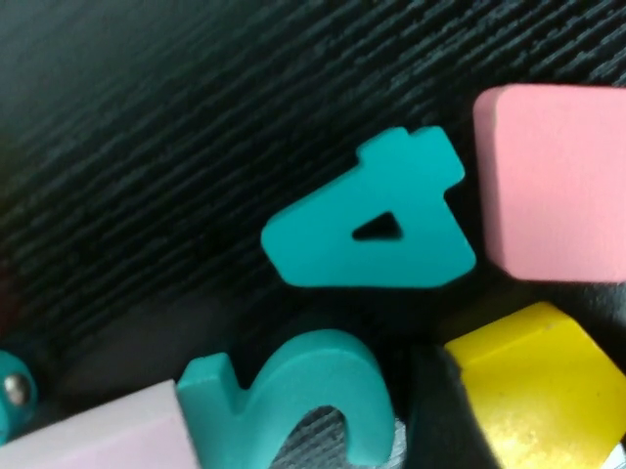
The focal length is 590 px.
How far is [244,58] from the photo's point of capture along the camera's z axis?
103 millimetres

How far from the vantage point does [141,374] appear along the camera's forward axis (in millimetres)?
113

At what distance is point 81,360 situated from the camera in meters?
0.111

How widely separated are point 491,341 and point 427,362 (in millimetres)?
14

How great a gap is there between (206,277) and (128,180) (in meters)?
0.022

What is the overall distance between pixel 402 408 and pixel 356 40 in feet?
0.230

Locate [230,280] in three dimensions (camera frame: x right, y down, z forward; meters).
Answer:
(-0.016, 0.007, 0.109)

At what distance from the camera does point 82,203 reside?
0.349 feet

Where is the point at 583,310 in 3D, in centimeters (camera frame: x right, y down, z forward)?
(5.1, 1.3, 11.5)

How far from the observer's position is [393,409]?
0.384 feet

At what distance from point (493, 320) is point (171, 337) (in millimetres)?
60

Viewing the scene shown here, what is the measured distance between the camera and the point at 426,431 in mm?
81

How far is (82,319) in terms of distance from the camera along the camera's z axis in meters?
0.110

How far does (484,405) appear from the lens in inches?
4.14

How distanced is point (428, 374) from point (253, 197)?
0.141ft

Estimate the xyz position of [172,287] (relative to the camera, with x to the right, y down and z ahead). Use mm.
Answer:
(-26, 9, 109)

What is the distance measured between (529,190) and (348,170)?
3.1 cm

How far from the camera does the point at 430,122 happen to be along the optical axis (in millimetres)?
106
